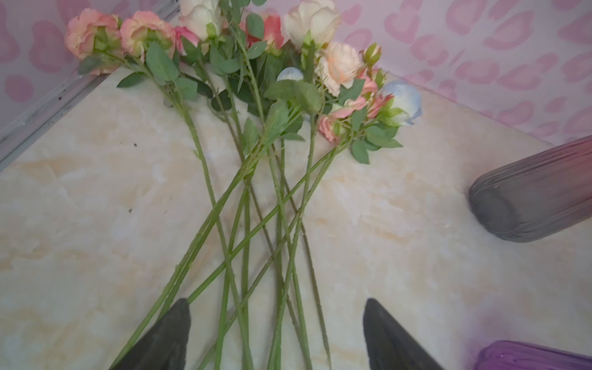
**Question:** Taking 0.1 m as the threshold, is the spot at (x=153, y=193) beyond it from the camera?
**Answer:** Yes.

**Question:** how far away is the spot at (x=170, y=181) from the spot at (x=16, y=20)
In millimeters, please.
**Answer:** Looks like 267 mm.

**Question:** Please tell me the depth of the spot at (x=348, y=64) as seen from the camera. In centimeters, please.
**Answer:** Roughly 31.4 cm from the viewpoint.

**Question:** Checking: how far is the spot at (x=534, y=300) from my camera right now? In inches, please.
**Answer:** The camera is 13.6 in from the spot at (x=534, y=300).

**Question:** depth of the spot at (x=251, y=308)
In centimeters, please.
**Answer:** Maybe 23.4 cm.

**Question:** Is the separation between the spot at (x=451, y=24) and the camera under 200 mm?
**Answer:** No.

